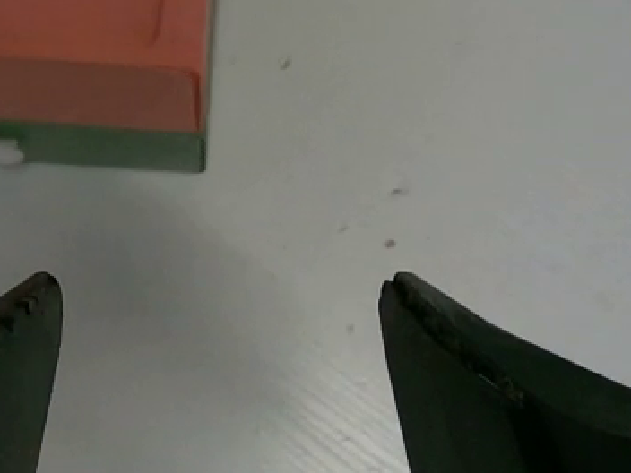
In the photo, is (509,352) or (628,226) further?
(628,226)

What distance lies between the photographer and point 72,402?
0.330 m

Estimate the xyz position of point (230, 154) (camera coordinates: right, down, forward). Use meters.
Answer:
(-0.044, -0.042, 0.358)

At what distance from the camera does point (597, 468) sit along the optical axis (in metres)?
0.068

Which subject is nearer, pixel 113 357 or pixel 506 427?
pixel 506 427

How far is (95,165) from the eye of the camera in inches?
13.52

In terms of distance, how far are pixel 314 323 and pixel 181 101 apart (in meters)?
0.150

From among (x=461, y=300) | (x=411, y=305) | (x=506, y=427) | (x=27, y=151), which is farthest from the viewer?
(x=461, y=300)

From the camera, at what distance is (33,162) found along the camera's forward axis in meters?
0.340

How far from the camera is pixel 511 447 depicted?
8.7 centimetres

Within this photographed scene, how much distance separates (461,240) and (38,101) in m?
0.219

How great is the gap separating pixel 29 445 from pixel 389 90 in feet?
0.956

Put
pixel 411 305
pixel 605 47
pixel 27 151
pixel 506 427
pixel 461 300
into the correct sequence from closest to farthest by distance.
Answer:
pixel 506 427, pixel 411 305, pixel 27 151, pixel 461 300, pixel 605 47

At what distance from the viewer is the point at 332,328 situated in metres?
0.352

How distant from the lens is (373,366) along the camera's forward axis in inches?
13.87

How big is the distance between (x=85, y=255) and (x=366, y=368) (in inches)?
5.83

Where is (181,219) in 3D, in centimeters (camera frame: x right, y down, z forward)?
(-6.7, -0.9, 35.0)

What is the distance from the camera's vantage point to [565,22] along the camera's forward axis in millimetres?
394

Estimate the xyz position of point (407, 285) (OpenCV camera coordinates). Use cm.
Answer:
(1.7, 0.9, 13.9)

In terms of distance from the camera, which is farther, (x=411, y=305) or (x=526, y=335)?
(x=526, y=335)

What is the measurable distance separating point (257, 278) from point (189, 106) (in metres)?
0.127

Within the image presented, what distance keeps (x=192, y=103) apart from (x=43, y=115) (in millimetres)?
66

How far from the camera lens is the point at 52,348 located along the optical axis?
136 mm
